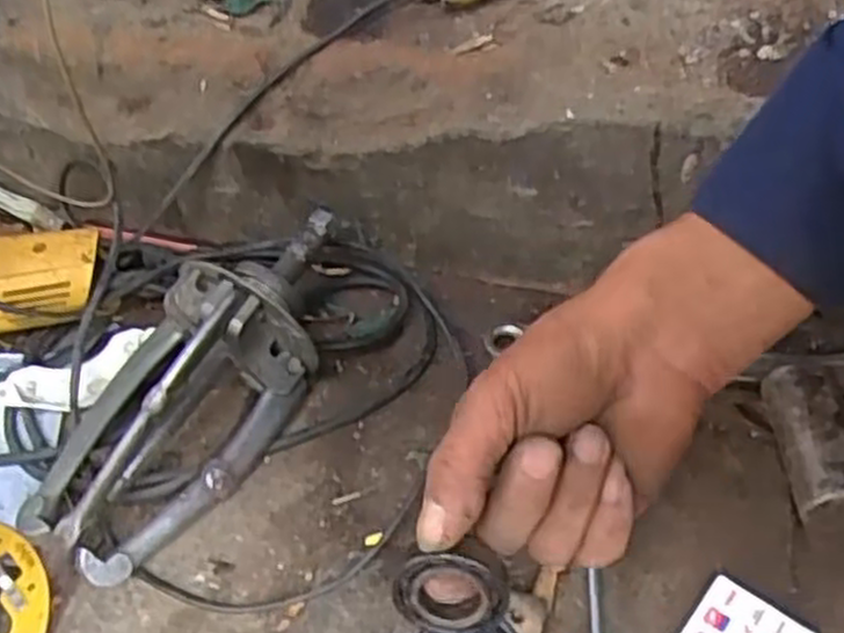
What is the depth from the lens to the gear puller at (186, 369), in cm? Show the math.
Edge pixels: (326, 212), (79, 574)
Actual size across the line of sight ≈ 25.2 cm
Apparent size = √((326 − 79)² + (574 − 212)²) = 438 px
Focal length ≈ 870 px
Distance from the camera = focal length × actual size / apparent size = 870 × 25.2 / 438 = 50.1 cm
